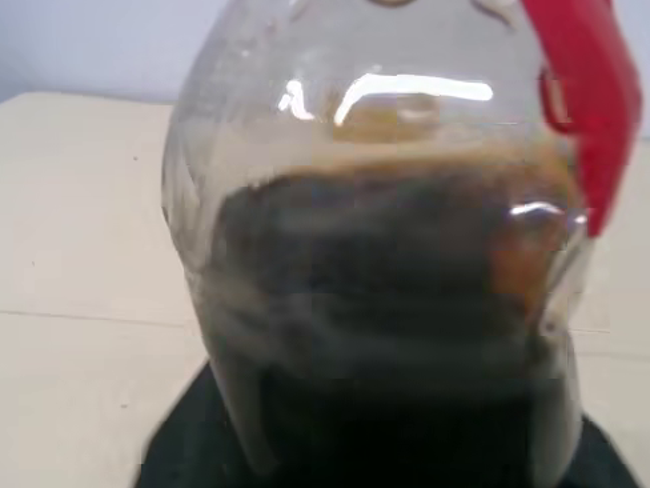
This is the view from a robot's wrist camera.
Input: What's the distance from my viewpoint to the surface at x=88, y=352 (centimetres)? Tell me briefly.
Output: 17.9 centimeters.
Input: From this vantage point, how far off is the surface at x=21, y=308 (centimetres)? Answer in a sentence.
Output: The depth is 20.1 centimeters.
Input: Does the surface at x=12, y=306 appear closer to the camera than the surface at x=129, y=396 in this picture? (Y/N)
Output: N.
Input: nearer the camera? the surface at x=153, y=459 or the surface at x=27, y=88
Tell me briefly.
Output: Closer: the surface at x=153, y=459
